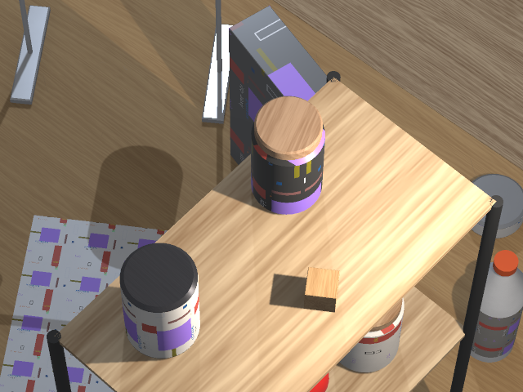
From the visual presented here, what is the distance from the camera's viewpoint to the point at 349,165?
7.080 ft

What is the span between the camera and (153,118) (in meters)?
2.900

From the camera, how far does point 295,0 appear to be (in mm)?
3895

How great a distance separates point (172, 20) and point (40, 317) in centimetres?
49.9

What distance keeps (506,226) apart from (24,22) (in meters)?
0.715

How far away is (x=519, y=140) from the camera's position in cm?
374.8

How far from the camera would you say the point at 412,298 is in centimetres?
242.0

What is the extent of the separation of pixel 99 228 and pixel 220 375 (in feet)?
2.642

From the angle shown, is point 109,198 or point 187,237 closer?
point 187,237

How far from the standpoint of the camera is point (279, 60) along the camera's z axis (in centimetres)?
257.8

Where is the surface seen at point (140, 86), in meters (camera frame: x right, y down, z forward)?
(-0.169, -0.153, 2.926)

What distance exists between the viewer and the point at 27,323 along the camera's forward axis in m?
2.743

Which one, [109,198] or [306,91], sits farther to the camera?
[109,198]

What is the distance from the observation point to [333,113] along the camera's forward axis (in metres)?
2.189

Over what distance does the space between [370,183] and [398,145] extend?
5.4 cm

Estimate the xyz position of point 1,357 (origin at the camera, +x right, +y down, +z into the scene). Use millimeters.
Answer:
(-339, 210, 2719)

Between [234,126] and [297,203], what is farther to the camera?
[234,126]

